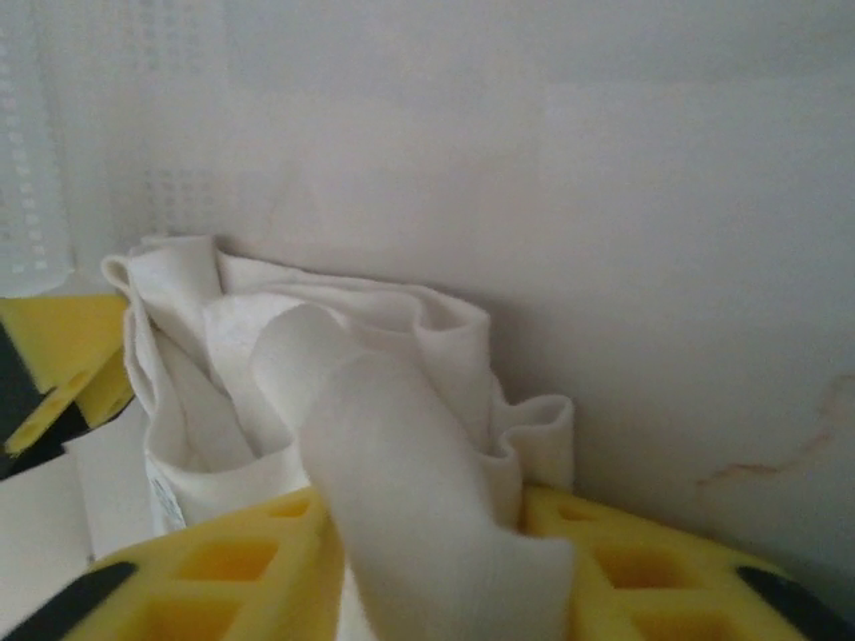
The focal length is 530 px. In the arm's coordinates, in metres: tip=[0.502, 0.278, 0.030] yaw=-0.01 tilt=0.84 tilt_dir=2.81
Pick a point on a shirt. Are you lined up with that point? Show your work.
Shirt: pixel (401, 441)
Going straight down, the gripper lands at: (481, 481)
Offset right in the image ~ 0.012 m, ignoring height (the point only appears left of the landing spot because of the viewpoint)
Offset up in the image ~ 0.023 m
Image right, in the arm's axes = (cos(yaw), sin(yaw)) = (cos(-0.01), sin(-0.01)) = (1.000, -0.010)
Image up, in the arm's axes = (-sin(yaw), cos(yaw)) = (0.010, 1.000)
Move = offset right * image right + offset up * image up = 0.012 * (1.000, -0.010) + 0.023 * (0.010, 1.000) = (0.012, 0.023) m
Target = tip + move = (0.502, 0.278) + (0.012, 0.023) = (0.514, 0.301) m
Distance to move = sqrt(0.012**2 + 0.023**2) = 0.026 m
Lined up (within 0.02 m)? 0.026 >= 0.02, so no
